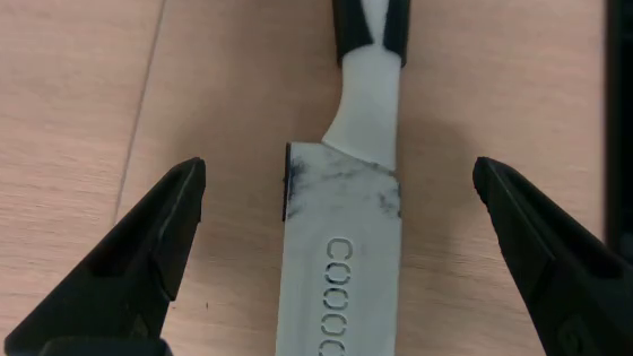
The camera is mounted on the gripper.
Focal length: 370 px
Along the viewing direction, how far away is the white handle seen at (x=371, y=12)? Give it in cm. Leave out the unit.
15.1

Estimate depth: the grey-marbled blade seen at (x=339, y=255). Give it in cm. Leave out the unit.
13.1

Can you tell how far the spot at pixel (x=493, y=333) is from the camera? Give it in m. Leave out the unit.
0.144

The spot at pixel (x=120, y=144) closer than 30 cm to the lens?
Yep

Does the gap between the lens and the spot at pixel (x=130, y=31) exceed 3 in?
Yep

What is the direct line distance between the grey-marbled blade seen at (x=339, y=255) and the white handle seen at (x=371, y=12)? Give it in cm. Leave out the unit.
9.9

